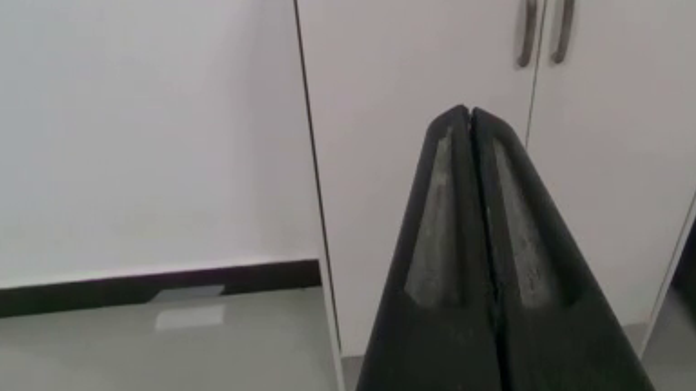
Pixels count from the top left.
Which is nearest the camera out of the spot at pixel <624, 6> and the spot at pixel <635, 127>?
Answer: the spot at pixel <624, 6>
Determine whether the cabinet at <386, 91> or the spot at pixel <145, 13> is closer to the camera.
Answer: the cabinet at <386, 91>
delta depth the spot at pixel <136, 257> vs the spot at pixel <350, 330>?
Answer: 23.4 cm
